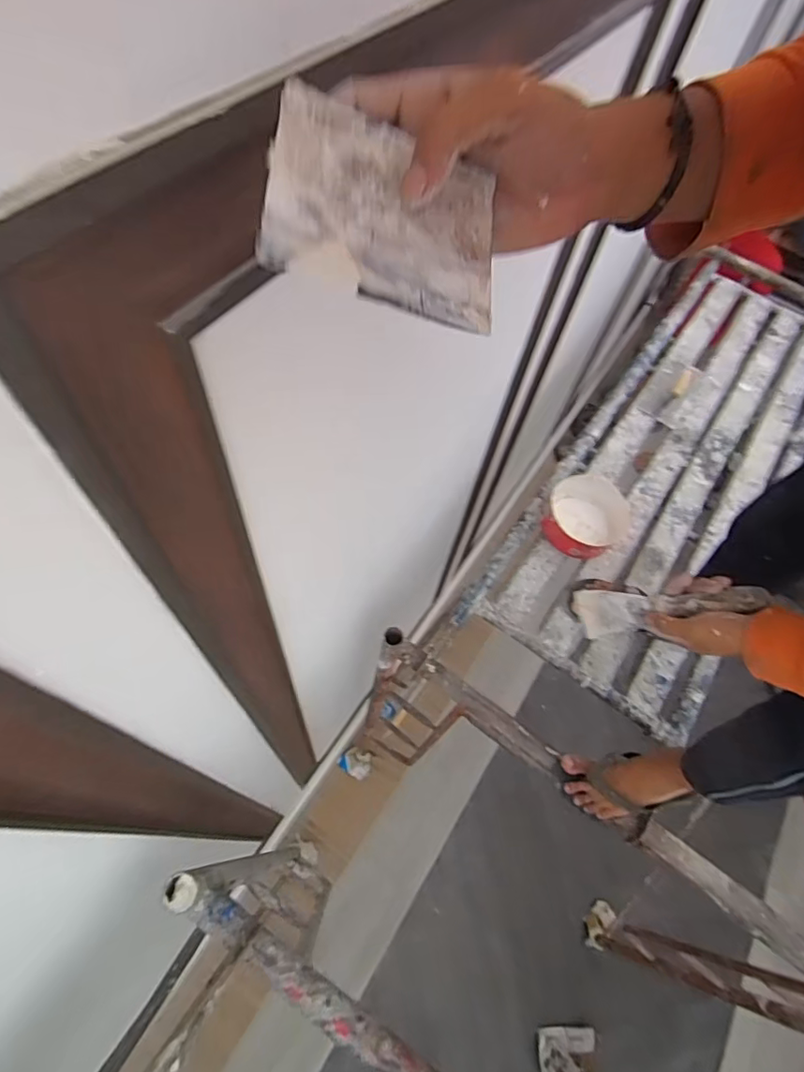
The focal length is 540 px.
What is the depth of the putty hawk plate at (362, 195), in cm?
25.1
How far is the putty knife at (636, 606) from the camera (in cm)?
60.9
